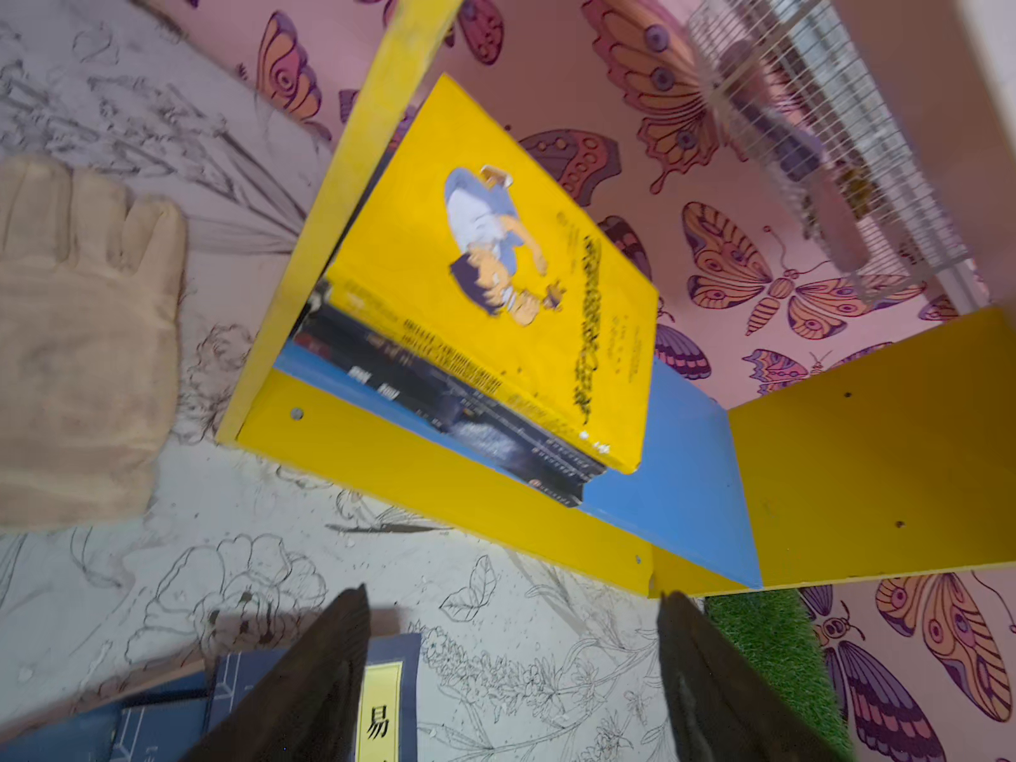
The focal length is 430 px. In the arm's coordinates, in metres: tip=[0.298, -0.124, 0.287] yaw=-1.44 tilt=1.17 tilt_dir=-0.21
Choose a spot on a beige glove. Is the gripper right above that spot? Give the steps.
Beige glove: at (51, 276)
Where the gripper would land: (246, 657)
Offset right in the image ≈ -0.174 m
Offset up in the image ≈ 0.200 m
Image right, in the arm's axes = (cos(yaw), sin(yaw)) = (cos(-1.44), sin(-1.44)) = (0.130, -0.991)
Image up, in the arm's axes = (-sin(yaw), cos(yaw)) = (0.991, 0.130)
Move = offset right × image right + offset up × image up = -0.174 × (0.130, -0.991) + 0.200 × (0.991, 0.130) = (0.176, 0.198) m
Goal = tip + move = (0.298, -0.124) + (0.176, 0.198) = (0.474, 0.074) m
Distance to move = √(0.176² + 0.198²) = 0.265 m
Lined up (within 0.02 m)? 0.265 ≥ 0.02, so no
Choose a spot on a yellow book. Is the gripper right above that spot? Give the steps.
Yellow book: at (474, 265)
Where the gripper would land: (246, 657)
Offset right in the image ≈ 0.021 m
Offset up in the image ≈ 0.162 m
Image right, in the arm's axes = (cos(yaw), sin(yaw)) = (cos(-1.44), sin(-1.44)) = (0.130, -0.991)
Image up, in the arm's axes = (-sin(yaw), cos(yaw)) = (0.991, 0.130)
Move = offset right × image right + offset up × image up = 0.021 × (0.130, -0.991) + 0.162 × (0.991, 0.130) = (0.163, 0.000) m
Goal = tip + move = (0.298, -0.124) + (0.163, 0.000) = (0.461, -0.124) m
Distance to move = √(0.163² + 0.000²) = 0.163 m
Lined up (within 0.02 m)? 0.163 ≥ 0.02, so no
